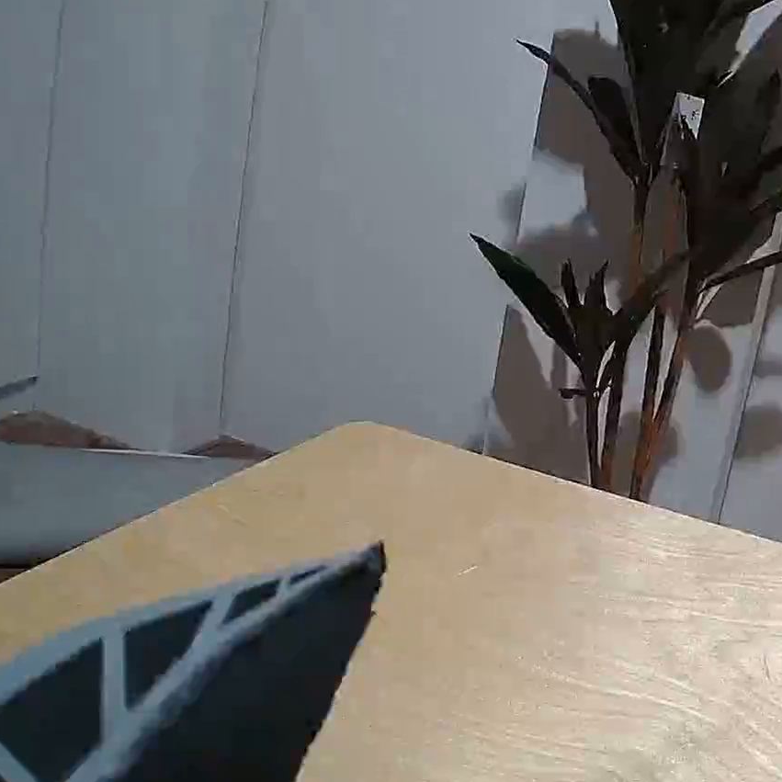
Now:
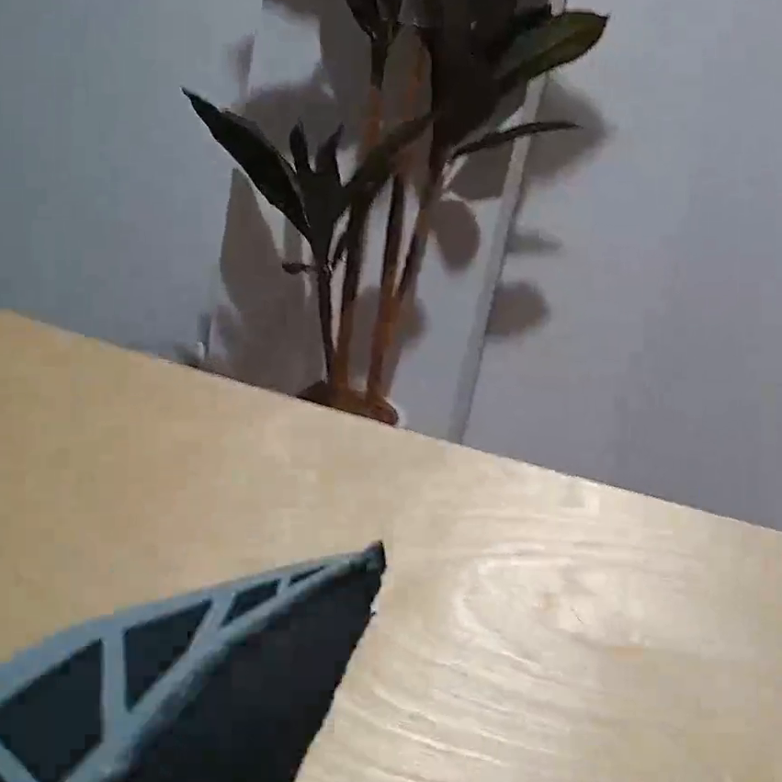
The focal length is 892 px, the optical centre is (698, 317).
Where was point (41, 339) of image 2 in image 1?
[437, 456]
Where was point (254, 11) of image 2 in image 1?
[524, 160]
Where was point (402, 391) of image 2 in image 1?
hidden
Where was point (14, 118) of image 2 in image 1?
[305, 261]
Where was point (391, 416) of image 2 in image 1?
hidden
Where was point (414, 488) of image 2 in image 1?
out of view
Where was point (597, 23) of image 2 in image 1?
out of view
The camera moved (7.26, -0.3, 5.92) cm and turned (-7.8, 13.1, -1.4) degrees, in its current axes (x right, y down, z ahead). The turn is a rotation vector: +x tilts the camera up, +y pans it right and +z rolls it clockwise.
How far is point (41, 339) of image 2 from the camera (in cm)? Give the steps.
In image 1: (437, 456)
Lens distortion: too large to triangulate
Depth by eye ≈ 46.8 cm
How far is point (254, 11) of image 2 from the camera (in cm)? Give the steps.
In image 1: (524, 160)
Lens distortion: too large to triangulate
Depth by eye ≈ 168.3 cm
